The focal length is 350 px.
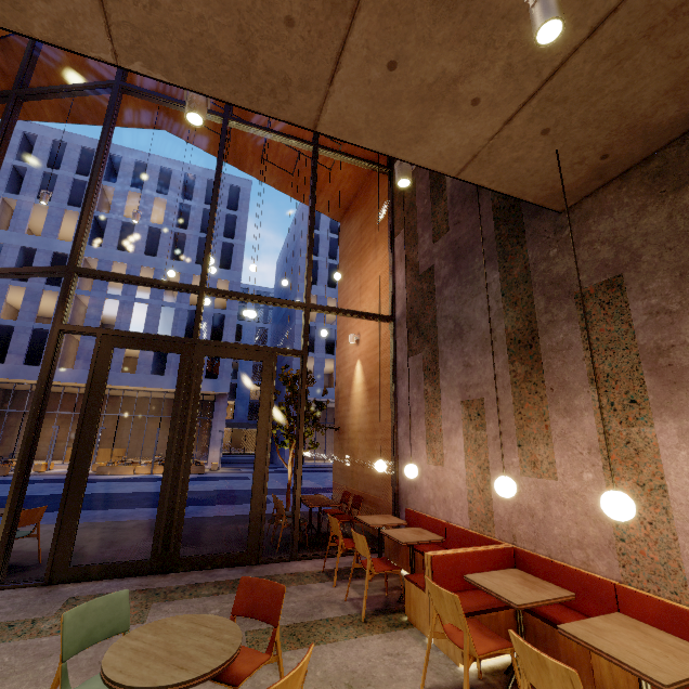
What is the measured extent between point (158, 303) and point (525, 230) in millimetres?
29888

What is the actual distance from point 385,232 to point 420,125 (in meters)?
5.87

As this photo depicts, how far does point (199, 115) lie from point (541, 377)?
4.37 metres

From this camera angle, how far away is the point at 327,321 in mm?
41321

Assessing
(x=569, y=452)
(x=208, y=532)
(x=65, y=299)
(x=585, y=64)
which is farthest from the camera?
(x=208, y=532)

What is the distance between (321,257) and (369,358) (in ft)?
92.0

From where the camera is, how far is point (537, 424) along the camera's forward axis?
4056 millimetres

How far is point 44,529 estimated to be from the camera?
7.44m

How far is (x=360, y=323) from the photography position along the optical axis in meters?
9.65

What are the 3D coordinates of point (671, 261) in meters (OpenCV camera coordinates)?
(2.84, -0.72, 3.01)

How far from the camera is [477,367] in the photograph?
511cm

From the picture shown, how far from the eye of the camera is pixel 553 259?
412cm

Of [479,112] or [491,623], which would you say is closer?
[479,112]

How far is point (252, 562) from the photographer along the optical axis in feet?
18.4

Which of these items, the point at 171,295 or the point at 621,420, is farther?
the point at 171,295

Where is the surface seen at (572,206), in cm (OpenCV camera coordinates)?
(260, -158, 396)

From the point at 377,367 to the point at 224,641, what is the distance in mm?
6480

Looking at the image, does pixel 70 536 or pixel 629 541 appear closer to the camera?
pixel 629 541

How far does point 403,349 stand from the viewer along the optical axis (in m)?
7.22

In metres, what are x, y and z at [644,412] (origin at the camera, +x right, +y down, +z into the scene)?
(2.66, 0.60, 3.07)

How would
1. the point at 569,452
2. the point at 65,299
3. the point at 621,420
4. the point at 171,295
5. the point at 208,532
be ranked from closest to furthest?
1. the point at 621,420
2. the point at 569,452
3. the point at 65,299
4. the point at 208,532
5. the point at 171,295

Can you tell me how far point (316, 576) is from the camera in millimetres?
5169

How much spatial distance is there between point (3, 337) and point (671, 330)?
39.3 meters
